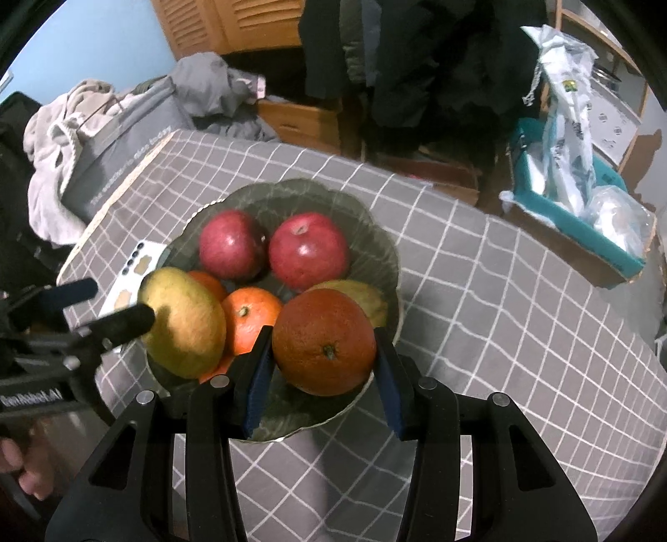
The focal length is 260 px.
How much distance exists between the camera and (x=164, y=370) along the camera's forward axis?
0.186m

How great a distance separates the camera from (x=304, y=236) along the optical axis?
20.2 cm

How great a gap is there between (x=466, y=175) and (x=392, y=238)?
475 millimetres

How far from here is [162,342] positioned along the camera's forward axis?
136mm

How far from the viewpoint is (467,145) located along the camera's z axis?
636mm

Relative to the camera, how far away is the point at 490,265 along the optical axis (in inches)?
8.12

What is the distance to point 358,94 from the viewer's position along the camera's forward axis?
0.463 metres

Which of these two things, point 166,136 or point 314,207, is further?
point 166,136

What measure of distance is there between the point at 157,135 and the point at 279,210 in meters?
0.377

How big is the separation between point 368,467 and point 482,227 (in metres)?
0.242

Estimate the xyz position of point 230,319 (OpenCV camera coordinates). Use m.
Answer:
(-0.071, 0.038, 0.187)

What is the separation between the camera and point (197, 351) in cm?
14.7

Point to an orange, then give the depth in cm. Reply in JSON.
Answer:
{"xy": [324, 342], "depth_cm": 8.6}

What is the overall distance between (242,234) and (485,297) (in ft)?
0.730

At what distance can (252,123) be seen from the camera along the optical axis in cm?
73.8

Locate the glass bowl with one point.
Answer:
(375, 242)

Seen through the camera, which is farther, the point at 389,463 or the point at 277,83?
the point at 277,83

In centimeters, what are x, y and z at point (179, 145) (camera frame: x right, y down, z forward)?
(-26.8, -23.2, 38.5)

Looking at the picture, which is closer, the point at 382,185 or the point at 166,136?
the point at 382,185
